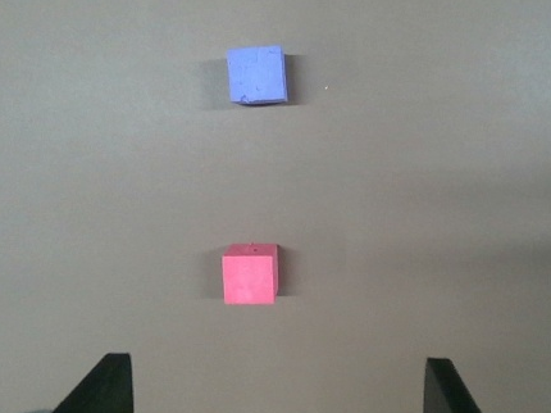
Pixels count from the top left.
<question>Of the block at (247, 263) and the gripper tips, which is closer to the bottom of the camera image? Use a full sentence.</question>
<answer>The gripper tips are nearer the bottom of the camera image than the block at (247, 263).</answer>
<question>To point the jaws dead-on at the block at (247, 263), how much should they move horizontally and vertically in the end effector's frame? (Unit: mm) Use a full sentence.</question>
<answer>Move 64 millimeters to the left and 52 millimeters down.</answer>
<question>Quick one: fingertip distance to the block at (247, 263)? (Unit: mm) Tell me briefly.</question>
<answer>Distance from the fingertips to the block at (247, 263): 429 millimeters.</answer>
